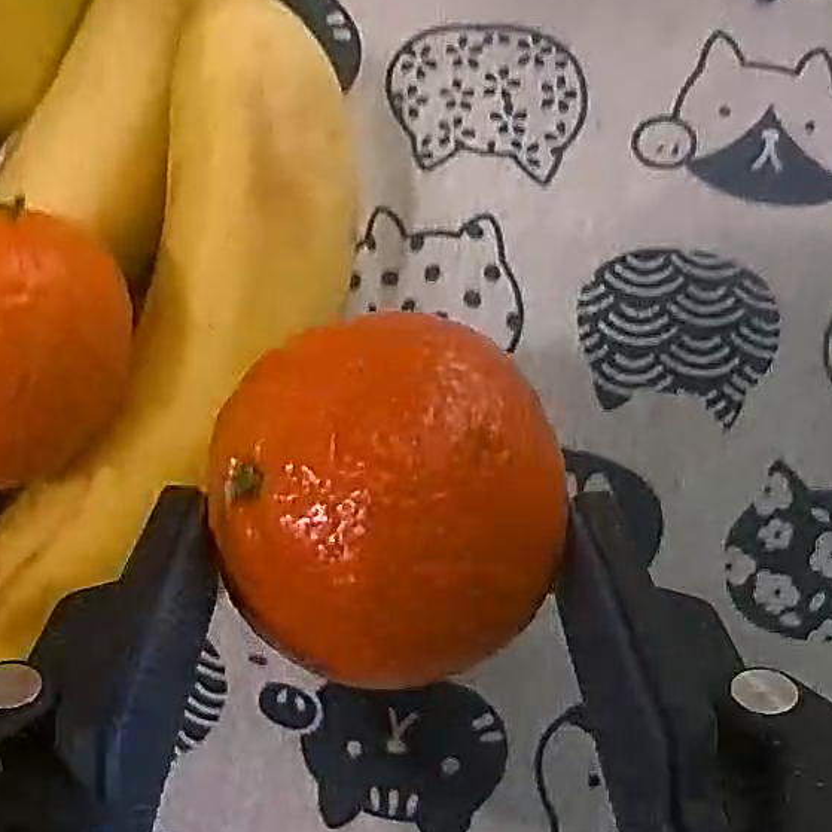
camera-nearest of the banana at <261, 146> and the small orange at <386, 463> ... The small orange
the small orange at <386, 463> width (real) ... 42 mm
